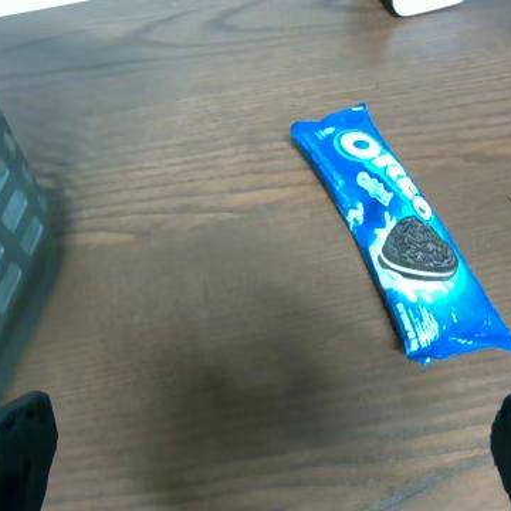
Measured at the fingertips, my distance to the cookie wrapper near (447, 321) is 17.4 centimeters.
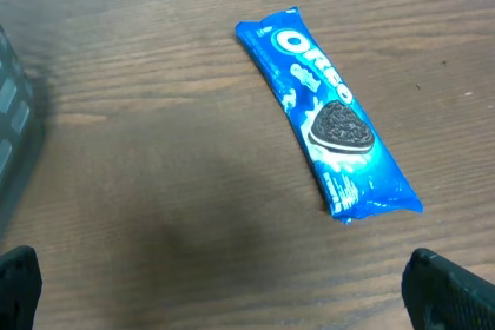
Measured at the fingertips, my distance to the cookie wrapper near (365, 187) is 17.4 centimeters.
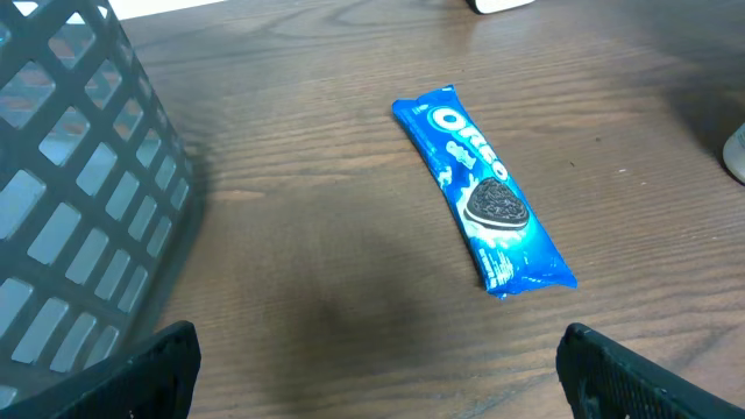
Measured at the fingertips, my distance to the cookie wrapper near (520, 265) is 17.4 centimeters.
